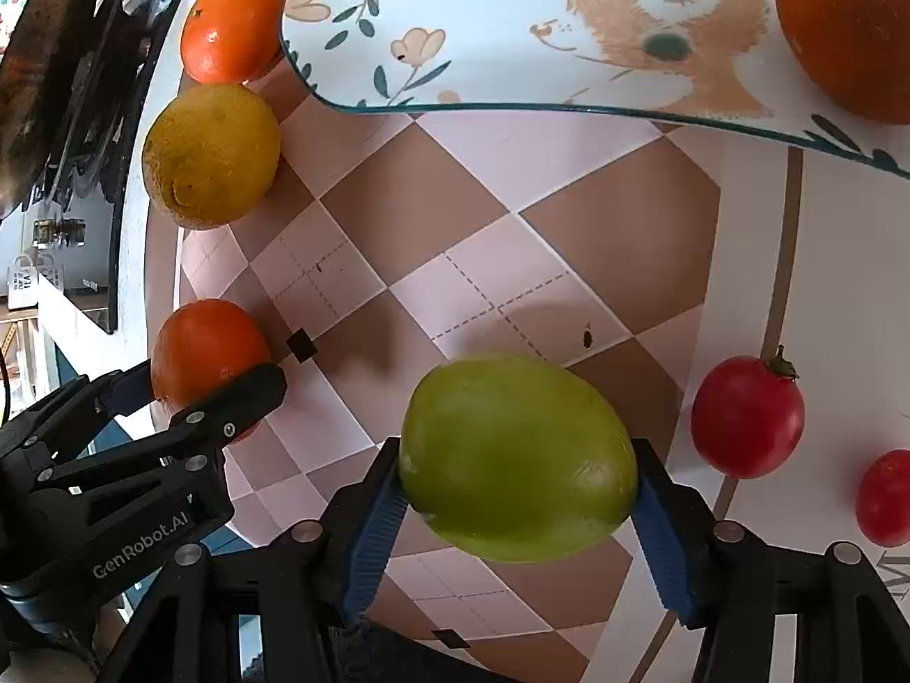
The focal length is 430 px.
(1) 8.3 centimetres of clearance, enough for the green fruit near column 516, row 461? Return a boolean.
Solution: True
(2) In three-dimensional space, how far apart are the oval patterned plate near column 512, row 8 and the green fruit near column 516, row 461? Don't use digits.
Solution: Thirteen centimetres.
(3) Who is nearer to the camera, the oval patterned plate or the green fruit near column 516, row 461?
Solution: The green fruit.
